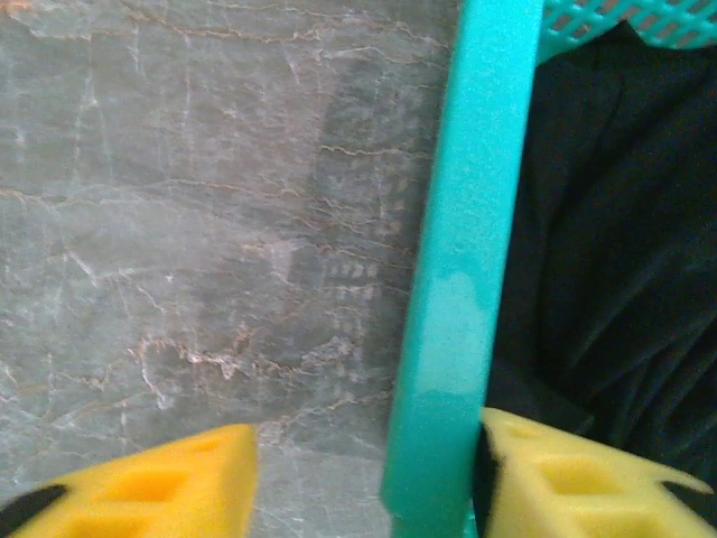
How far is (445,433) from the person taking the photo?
0.257ft

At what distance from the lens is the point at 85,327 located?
0.157m

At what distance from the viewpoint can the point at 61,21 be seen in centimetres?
15.8

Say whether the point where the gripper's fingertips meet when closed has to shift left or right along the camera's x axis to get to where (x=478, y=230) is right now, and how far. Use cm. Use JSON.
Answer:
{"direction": "right", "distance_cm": 2.2}

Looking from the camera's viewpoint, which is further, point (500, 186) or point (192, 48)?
point (192, 48)

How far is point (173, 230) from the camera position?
0.542ft

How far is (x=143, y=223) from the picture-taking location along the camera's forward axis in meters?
0.163

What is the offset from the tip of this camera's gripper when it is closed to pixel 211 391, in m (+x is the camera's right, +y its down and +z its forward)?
(-0.055, 0.011, 0.073)

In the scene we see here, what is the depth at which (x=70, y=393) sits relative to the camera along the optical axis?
155 millimetres

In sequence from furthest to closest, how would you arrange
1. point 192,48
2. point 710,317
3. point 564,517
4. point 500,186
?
point 192,48 > point 710,317 > point 500,186 > point 564,517

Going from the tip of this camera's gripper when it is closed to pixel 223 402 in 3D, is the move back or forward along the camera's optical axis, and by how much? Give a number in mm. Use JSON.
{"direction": "forward", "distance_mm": 74}

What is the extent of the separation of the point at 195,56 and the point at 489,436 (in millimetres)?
167

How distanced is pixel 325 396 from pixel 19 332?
11.2 cm

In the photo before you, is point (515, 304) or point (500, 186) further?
point (515, 304)

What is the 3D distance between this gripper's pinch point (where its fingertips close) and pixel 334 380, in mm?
87

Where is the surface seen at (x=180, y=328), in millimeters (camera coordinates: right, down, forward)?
(-65, 22, 165)

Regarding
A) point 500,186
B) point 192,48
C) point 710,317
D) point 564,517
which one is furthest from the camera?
point 192,48

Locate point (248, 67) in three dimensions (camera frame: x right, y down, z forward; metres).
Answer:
(-0.042, -0.080, 0.174)

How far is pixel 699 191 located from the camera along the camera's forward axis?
0.498 feet

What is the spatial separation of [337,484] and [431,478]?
0.112 m

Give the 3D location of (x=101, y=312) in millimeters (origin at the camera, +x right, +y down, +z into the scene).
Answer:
(-91, 15, 158)

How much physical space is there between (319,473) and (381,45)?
0.594 ft

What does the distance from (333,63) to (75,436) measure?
6.83 inches

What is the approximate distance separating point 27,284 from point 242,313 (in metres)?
0.074

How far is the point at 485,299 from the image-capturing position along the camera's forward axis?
0.258ft

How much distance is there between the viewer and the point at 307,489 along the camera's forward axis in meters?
0.175

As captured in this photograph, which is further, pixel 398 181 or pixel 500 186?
pixel 398 181
